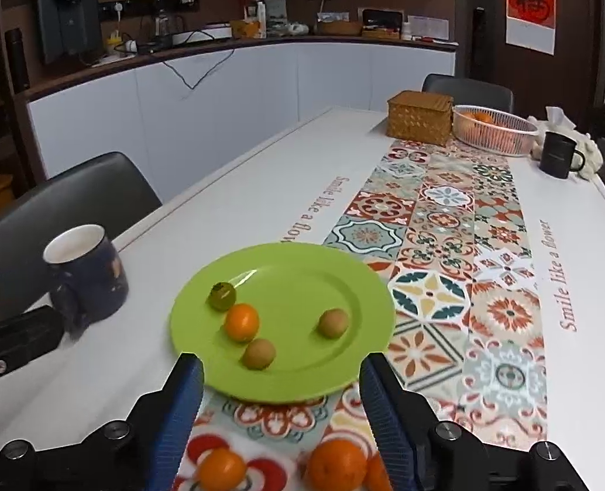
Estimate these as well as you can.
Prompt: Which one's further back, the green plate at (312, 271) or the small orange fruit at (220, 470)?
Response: green plate

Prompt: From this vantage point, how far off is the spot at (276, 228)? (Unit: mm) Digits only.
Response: 516

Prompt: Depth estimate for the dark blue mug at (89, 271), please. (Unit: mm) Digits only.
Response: 327

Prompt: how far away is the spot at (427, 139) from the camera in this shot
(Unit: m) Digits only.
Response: 0.849

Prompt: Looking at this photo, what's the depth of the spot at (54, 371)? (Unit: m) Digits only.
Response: 0.293

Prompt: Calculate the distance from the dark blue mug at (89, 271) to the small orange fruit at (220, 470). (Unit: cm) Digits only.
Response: 24.2

